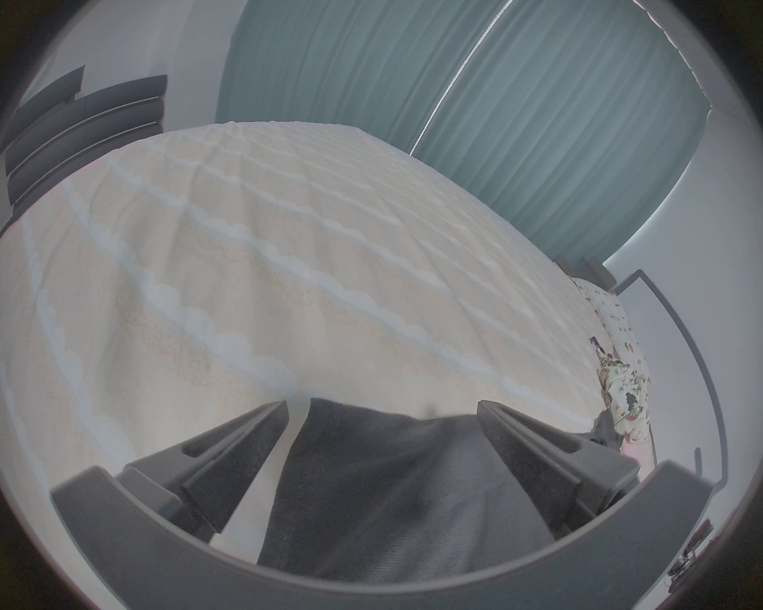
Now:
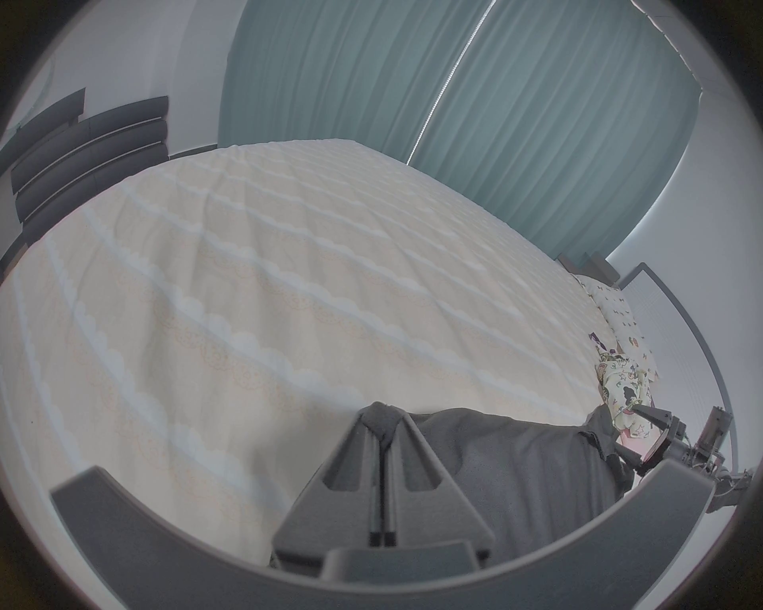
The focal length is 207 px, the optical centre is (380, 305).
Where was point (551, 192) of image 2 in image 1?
[553, 194]
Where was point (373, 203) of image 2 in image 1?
[382, 189]
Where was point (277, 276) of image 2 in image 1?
[275, 260]
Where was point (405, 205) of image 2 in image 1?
[415, 194]
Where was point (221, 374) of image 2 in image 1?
[201, 390]
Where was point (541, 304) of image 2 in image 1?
[549, 305]
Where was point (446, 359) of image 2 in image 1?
[472, 366]
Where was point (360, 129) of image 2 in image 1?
[363, 117]
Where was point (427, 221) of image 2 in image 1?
[438, 212]
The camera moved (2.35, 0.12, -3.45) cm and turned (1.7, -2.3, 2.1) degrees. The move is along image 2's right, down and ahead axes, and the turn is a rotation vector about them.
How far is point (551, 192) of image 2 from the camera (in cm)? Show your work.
Match in image 1: (553, 194)
Lens distortion: too large to triangulate
Depth ≈ 101.4 cm
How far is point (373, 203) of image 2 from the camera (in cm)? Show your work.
Match in image 1: (382, 189)
Lens distortion: too large to triangulate
Depth ≈ 37.8 cm
